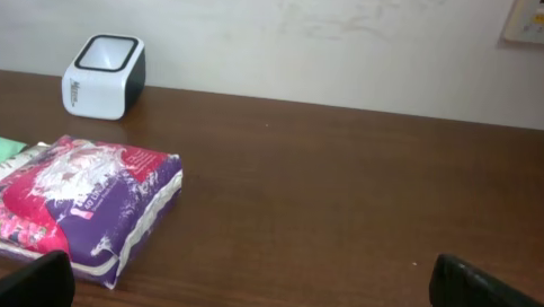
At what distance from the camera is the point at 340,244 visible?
0.352 metres

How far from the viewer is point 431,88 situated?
61.3 cm

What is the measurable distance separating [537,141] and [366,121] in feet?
0.894

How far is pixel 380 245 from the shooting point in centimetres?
35.7

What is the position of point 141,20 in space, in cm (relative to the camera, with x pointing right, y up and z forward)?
(-21.1, 21.3, 56.7)

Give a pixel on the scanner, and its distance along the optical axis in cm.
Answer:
(104, 76), 47.9 cm

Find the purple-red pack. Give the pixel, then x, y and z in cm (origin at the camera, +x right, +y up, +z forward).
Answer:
(78, 207), at (-14.5, -4.0, 26.5)

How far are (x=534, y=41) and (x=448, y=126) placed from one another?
0.173m

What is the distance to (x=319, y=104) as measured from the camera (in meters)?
0.635

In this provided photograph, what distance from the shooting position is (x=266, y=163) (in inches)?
17.97

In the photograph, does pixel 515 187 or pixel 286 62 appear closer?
pixel 515 187

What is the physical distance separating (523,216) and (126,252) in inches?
16.51

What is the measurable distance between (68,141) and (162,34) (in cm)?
29.5

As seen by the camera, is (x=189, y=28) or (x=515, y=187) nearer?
(x=515, y=187)

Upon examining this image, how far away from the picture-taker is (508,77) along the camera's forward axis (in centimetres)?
59.9

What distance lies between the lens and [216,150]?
0.467m

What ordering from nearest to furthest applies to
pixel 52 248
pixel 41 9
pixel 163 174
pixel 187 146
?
pixel 52 248
pixel 163 174
pixel 187 146
pixel 41 9

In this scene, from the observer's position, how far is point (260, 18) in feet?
1.841

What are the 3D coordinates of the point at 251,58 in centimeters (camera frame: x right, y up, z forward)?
(-3.4, 15.7, 59.4)
